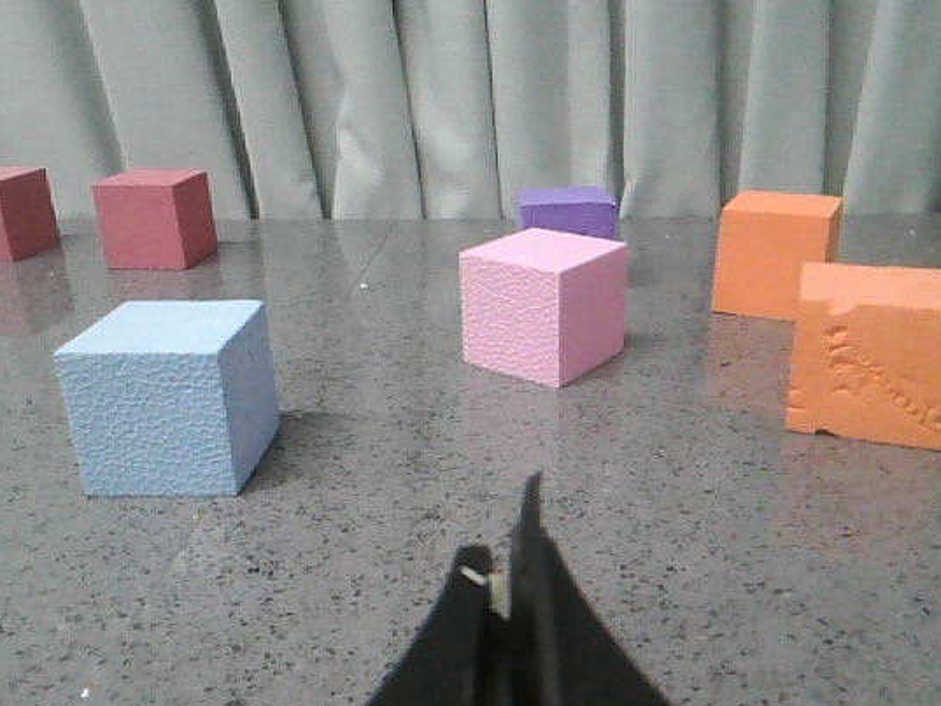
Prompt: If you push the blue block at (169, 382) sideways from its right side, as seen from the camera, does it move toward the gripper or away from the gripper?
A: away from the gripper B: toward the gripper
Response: A

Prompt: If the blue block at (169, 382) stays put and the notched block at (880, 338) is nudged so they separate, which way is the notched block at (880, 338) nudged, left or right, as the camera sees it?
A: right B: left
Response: A

